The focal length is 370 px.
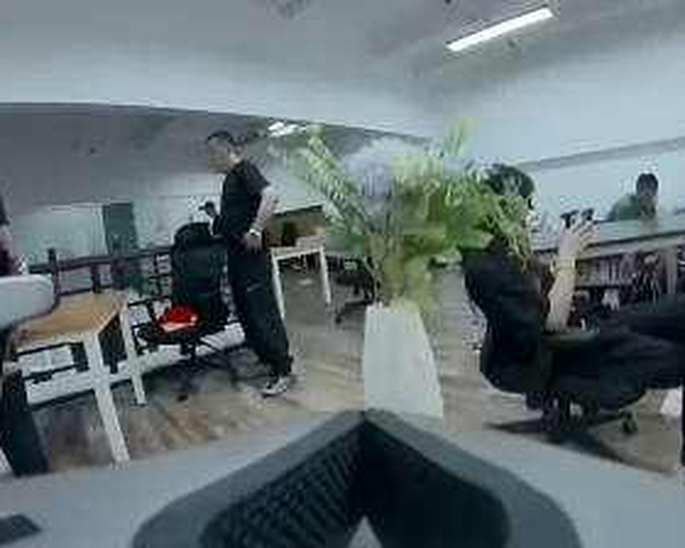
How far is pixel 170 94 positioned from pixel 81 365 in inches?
92.54

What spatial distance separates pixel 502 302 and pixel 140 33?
3.437 metres

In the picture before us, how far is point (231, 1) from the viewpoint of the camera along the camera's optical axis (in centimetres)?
308.4

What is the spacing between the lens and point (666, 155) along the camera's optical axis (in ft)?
11.023

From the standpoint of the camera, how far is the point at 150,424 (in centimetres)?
202.5

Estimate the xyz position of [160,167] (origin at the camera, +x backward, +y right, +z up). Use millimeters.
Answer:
(-6024, -3238, 1816)

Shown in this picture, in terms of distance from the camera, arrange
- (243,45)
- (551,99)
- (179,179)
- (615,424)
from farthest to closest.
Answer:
1. (179,179)
2. (551,99)
3. (243,45)
4. (615,424)

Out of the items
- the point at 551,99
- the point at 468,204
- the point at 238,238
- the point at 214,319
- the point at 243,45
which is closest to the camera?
the point at 468,204

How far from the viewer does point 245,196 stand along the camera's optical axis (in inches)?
84.43

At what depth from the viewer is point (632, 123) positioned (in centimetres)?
348.1

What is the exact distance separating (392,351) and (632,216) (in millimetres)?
3289

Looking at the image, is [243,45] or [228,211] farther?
[243,45]

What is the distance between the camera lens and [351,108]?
4271 millimetres

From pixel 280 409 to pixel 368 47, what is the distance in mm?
4546

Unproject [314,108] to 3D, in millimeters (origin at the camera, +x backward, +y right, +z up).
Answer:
(-3897, -333, 1849)

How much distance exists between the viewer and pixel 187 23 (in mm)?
2835

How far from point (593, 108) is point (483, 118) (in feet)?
5.017

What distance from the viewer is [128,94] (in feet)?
8.529

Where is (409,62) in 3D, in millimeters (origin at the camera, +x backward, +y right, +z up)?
(-5025, 1008, 3221)

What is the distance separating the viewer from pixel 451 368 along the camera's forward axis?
2.272 m

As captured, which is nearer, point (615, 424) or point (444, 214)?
point (444, 214)

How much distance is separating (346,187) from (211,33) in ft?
12.176

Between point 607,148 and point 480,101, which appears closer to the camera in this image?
point 607,148
